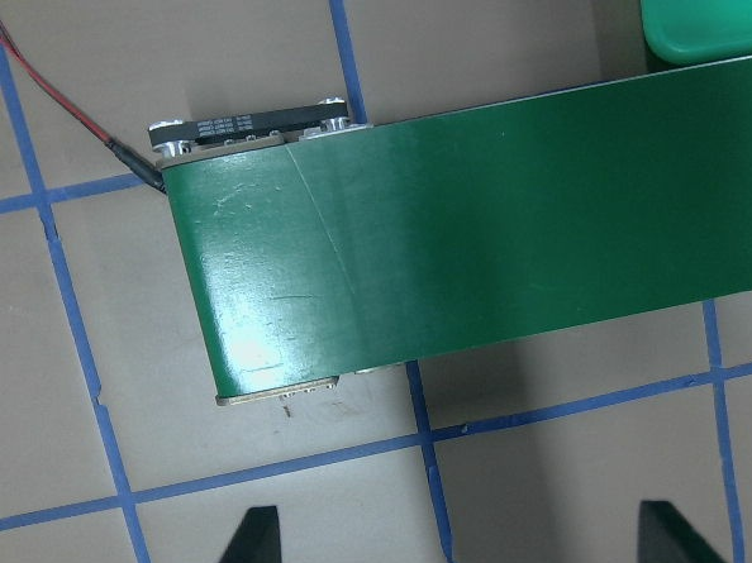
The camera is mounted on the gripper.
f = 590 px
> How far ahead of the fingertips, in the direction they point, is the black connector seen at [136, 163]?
Roughly 0.274 m.
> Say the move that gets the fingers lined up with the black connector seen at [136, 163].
0.210 m to the left, 0.129 m up.
